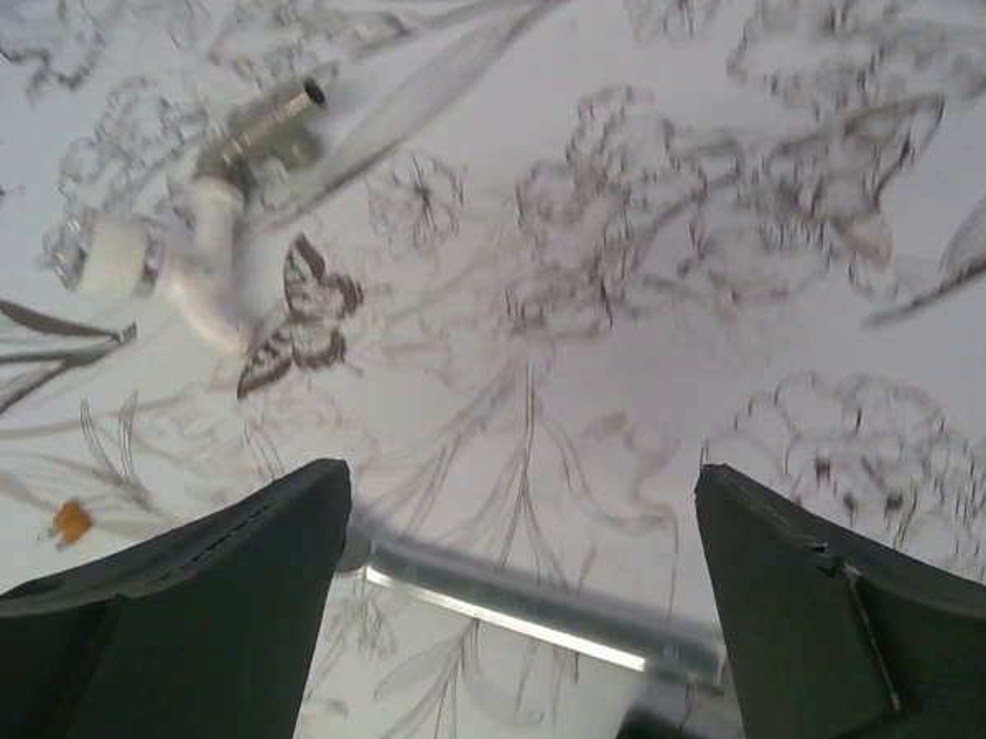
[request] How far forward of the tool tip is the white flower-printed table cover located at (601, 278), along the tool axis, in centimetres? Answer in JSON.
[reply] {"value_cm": 16}
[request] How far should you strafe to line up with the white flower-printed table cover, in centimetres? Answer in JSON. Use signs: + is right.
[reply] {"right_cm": 4}
